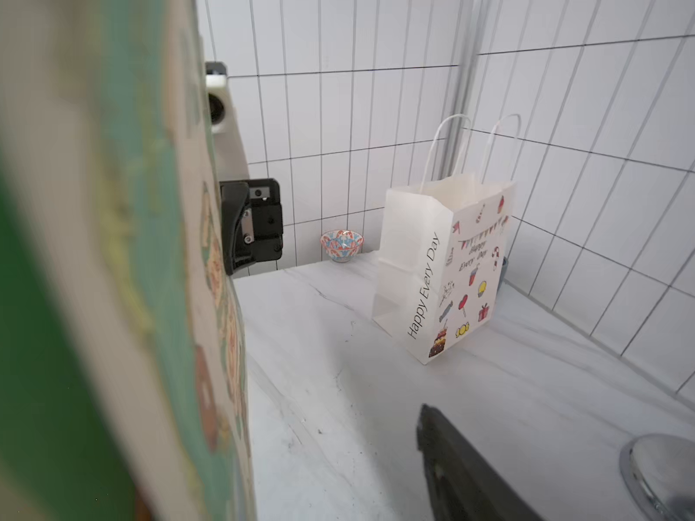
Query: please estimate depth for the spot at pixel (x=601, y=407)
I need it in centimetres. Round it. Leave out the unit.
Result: 49
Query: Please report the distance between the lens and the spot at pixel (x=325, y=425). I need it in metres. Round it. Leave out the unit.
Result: 0.44
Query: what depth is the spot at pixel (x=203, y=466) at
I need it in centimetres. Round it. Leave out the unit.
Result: 8
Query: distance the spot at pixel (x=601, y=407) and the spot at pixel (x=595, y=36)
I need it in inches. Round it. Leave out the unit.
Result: 22
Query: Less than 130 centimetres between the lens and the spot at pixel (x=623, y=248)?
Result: Yep.
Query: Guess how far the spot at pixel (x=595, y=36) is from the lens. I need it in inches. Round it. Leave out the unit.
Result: 22
